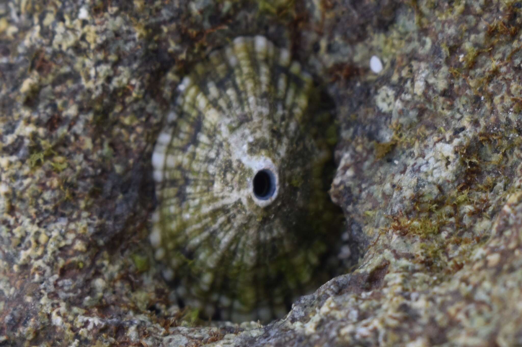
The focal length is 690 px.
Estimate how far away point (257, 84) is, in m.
0.07
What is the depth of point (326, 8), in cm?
7.6
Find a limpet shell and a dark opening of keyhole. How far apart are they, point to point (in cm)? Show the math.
Limpet shell: at (244, 184), depth ≈ 7.1 cm
Dark opening of keyhole: at (264, 184), depth ≈ 7.4 cm
Offset across the image ≈ 0.2 cm
Depth offset = 7.4 - 7.1 = 0.3 cm
Total distance = sqrt(offset across the image^2 + depth offset^2) = sqrt(0.2^2 + 0.3^2) = 0.4 cm
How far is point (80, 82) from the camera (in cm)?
7.1
